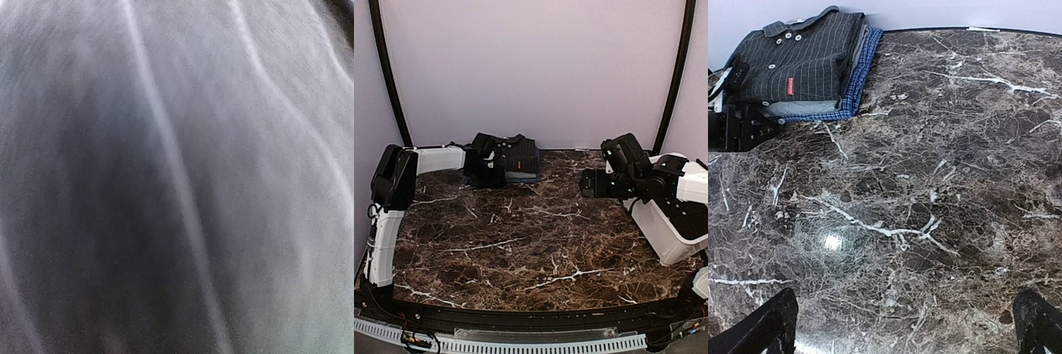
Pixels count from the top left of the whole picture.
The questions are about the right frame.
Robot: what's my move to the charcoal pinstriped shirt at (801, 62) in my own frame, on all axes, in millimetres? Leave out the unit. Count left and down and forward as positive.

+155, -99, +305

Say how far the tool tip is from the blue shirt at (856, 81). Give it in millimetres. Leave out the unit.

352

